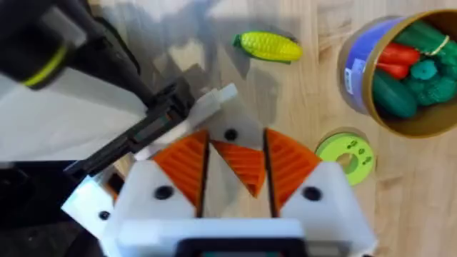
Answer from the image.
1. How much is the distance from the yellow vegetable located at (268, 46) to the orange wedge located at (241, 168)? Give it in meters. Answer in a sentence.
The vector from the yellow vegetable located at (268, 46) to the orange wedge located at (241, 168) has a length of 0.17 meters.
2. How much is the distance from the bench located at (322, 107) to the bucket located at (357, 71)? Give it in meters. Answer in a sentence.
The vector from the bench located at (322, 107) to the bucket located at (357, 71) has a length of 0.09 meters.
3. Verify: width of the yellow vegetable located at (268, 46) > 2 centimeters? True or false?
True.
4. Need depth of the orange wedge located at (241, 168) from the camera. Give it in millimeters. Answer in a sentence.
The z-distance from the camera to the orange wedge located at (241, 168) is 216 millimeters.
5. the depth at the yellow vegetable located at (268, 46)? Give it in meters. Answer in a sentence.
In this image, the depth of the yellow vegetable located at (268, 46) is roughly 0.32 meters.
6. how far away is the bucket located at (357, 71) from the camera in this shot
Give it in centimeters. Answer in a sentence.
The distance from the camera to the bucket located at (357, 71) is 30 centimeters.
